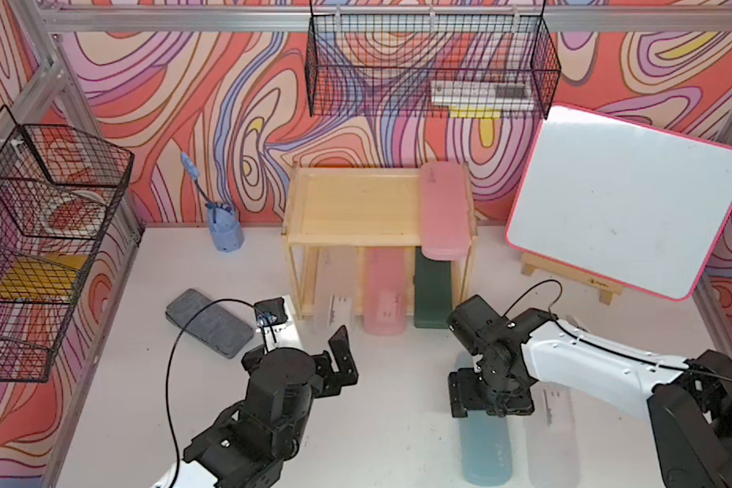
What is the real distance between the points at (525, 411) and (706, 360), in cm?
35.3
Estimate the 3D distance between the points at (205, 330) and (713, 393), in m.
0.790
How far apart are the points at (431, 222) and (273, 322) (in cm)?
37.0
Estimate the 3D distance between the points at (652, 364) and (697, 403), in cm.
5.6
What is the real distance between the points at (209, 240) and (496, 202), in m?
0.607
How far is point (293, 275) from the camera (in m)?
0.976
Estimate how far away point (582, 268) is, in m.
1.086
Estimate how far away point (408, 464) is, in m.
0.910
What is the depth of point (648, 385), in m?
0.528
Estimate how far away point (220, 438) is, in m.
0.600
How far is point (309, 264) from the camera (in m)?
1.136
